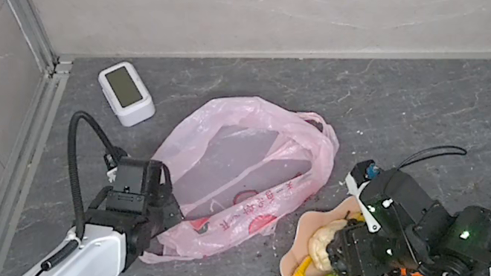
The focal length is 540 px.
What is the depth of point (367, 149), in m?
1.08
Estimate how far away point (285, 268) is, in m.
0.85
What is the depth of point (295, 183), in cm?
91.6
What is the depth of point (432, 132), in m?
1.10
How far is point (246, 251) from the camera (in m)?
0.94
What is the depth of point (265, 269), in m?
0.92
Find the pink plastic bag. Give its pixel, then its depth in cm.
(237, 166), 104.5 cm
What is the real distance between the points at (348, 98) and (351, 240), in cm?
48.6
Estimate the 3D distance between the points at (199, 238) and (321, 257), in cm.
19.8
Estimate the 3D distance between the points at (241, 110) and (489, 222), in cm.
51.0
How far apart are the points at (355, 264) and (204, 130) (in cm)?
37.9
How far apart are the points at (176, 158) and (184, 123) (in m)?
0.07
